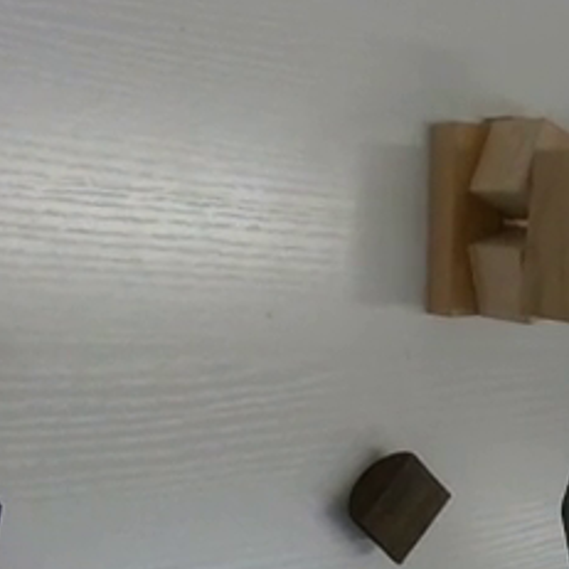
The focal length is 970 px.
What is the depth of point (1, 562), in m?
0.31
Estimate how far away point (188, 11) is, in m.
0.32
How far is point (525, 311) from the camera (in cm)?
35.5
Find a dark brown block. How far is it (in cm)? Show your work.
Position in the image: (397, 498)
Edge pixels: (366, 533), (427, 472)
Size in pixels = √((427 - 366)² + (533 - 472)²) = 86 px
True size ≈ 3.4 cm
Depth = focal length × true size / size in pixels = 970 × 3.4 / 86 = 38.3 cm
